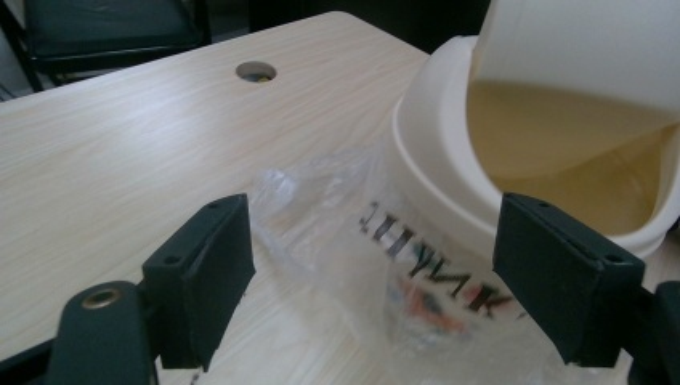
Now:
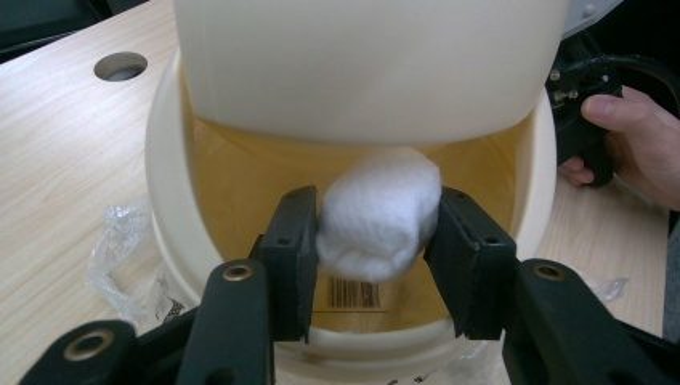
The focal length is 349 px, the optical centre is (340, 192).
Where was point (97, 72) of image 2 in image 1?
[238, 73]
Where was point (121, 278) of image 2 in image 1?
[270, 226]
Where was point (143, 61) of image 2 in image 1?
[270, 71]
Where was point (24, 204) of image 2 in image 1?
[187, 161]
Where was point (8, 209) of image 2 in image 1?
[176, 163]
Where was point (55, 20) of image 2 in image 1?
[164, 34]
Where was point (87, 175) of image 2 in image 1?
[233, 148]
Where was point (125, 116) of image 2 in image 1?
[261, 109]
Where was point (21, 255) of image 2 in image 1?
[187, 198]
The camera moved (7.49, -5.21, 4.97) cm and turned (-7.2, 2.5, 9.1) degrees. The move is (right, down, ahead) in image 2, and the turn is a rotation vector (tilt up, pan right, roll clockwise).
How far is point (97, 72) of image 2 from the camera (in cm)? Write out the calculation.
Same point in image 1: (238, 73)
Lens distortion: small
With the camera's turn undone = (238, 73) rotated by (7.2, -2.5, -9.1) degrees = (193, 40)
Parallax in x = 193 - 97 = 96 px
Pixels from centre = 193 - 340 = -147 px
Depth = (focal length × move right - pixels from centre × move ahead) / parallax = (349 × 7.49 - (-147) × 4.97) / 96 = (2614.01 - (-730.59)) / 96 = 3344.6 / 96 = 34.8 cm
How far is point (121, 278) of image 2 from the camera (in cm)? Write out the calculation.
Same point in image 1: (270, 226)
Lens distortion: small
With the camera's turn undone = (270, 226) rotated by (7.2, -2.5, -9.1) degrees = (257, 194)
Parallax in x = 257 - 121 = 136 px
Pixels from centre = 257 - 340 = -83 px
Depth = (focal length × move right - pixels from centre × move ahead) / parallax = (349 × 7.49 - (-83) × 4.97) / 136 = (2614.01 - (-412.51)) / 136 = 3026.52 / 136 = 22.3 cm
